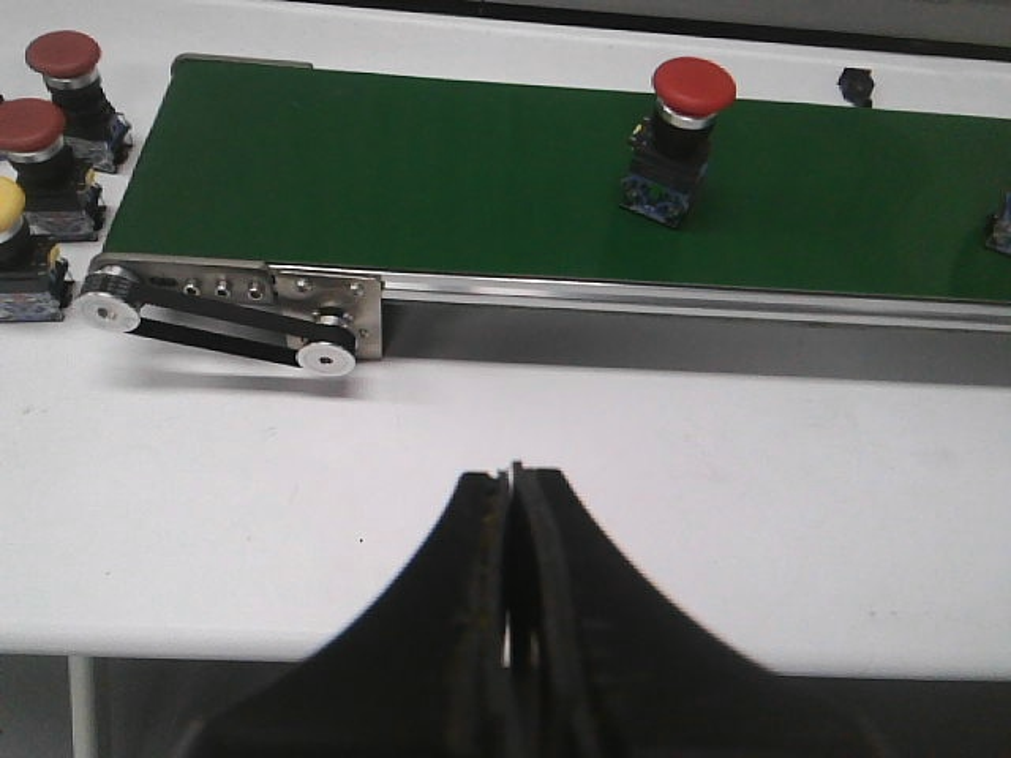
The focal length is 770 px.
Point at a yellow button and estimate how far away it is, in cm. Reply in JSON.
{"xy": [11, 196], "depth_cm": 36.4}
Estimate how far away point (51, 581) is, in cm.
33.5
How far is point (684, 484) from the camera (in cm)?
39.0
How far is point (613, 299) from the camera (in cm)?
37.8
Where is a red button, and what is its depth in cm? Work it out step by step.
Position in the image: (697, 87)
Endpoints: (653, 86), (735, 86)
Apparent span = 735 - 653 = 82 px
Physical span ~ 3.7 cm
Depth = focal length * physical span / apparent span = 770 * 3.7 / 82 = 34.7 cm
